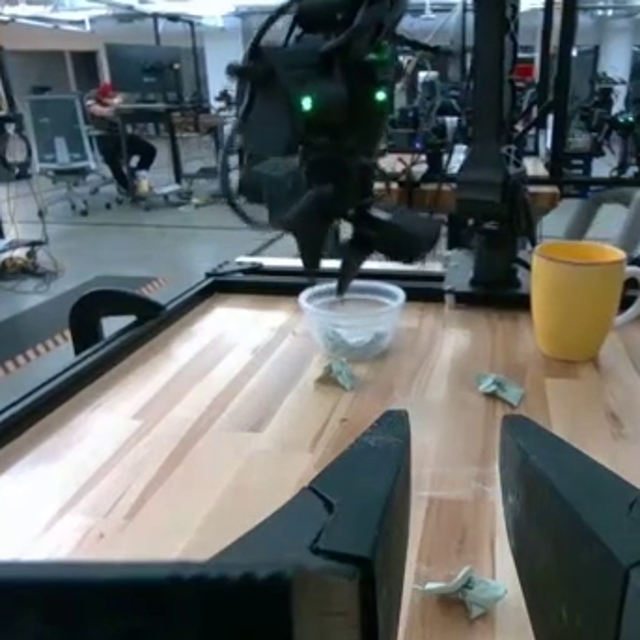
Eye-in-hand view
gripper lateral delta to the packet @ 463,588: 1.9 cm to the right.
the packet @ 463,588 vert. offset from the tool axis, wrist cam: 17.5 cm down.
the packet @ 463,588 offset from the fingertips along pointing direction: 15.7 cm.
